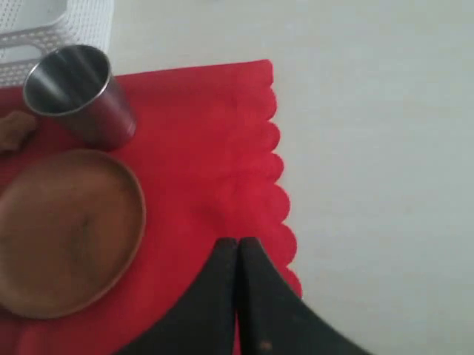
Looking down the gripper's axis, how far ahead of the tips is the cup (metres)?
Looks like 0.250 metres.
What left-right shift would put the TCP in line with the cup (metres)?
Looks like 0.153 metres to the left.
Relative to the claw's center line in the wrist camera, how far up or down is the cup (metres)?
The cup is 0.019 metres up.
